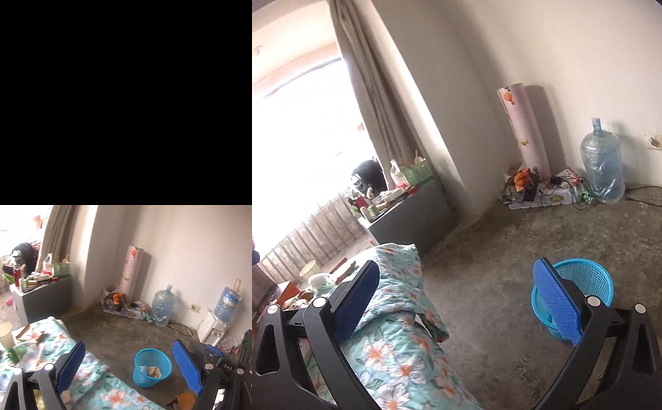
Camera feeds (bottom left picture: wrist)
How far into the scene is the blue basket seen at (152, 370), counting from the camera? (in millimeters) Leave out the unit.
818
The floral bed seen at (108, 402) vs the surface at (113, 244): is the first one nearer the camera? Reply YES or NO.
YES
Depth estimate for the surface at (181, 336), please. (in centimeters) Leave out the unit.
139.7
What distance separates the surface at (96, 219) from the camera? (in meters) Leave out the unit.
0.972
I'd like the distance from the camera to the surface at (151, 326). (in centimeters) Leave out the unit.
144.9
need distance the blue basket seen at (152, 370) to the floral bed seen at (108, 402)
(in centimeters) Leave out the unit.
66.0
